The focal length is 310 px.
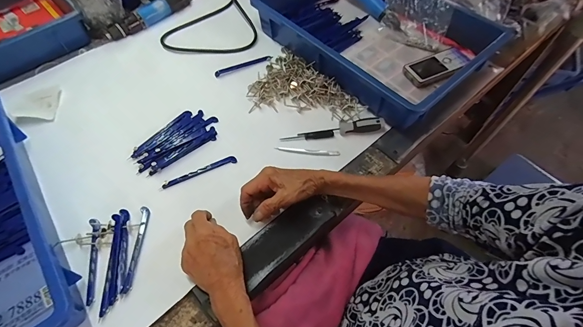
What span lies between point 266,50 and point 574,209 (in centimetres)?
58.6

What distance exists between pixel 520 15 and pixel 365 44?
36.8 centimetres

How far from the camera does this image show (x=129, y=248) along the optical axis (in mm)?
430

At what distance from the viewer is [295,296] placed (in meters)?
0.424

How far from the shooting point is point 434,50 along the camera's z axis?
0.640 metres

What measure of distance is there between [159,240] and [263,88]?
0.327 metres

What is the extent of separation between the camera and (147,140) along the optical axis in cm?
53.7

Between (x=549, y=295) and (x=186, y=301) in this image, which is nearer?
(x=549, y=295)

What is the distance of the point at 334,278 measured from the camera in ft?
1.463

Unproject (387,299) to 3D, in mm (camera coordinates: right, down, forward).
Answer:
(113, 161, 360)

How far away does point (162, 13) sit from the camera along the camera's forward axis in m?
0.726

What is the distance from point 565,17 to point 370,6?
15.87 inches

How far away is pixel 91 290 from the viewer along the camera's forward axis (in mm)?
402

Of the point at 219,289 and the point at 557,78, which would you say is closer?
the point at 219,289

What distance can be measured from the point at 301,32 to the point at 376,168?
29.2 cm

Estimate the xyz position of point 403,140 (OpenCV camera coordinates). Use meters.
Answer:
(0.193, -0.039, 0.531)

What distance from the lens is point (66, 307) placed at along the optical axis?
0.330 metres

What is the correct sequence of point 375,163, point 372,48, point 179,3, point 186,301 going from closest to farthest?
point 186,301 < point 375,163 < point 372,48 < point 179,3

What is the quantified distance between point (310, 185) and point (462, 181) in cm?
19.7

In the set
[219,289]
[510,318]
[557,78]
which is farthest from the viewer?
[557,78]

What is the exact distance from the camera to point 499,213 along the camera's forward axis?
32.4cm

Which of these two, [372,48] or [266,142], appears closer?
[266,142]

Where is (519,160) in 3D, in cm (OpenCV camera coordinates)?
(83.7, -1.0, 112.7)
